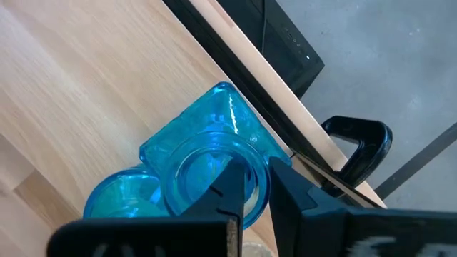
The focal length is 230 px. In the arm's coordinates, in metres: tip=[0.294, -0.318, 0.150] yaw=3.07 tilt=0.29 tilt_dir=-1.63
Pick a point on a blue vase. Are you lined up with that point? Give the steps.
Blue vase: pixel (181, 164)
Spot straight below the gripper: (255, 168)
Error right in the image ≈ -0.033 m
Error up in the image ≈ 0.004 m
Image right, in the arm's axes = (cos(yaw), sin(yaw)) = (cos(3.07), sin(3.07)) = (-0.997, 0.072)
Image up, in the arm's axes = (-sin(yaw), cos(yaw)) = (-0.072, -0.997)
Move = error right × image right + error up × image up = -0.033 × (-0.997, 0.072) + 0.004 × (-0.072, -0.997) = (0.033, -0.006) m
Target = tip + move = (0.294, -0.318) + (0.033, -0.006) = (0.327, -0.324) m
Length of the move = √(0.033² + (-0.006)²) = 0.034 m
Lined up (within 0.02 m)? 0.034 ≥ 0.02, so no
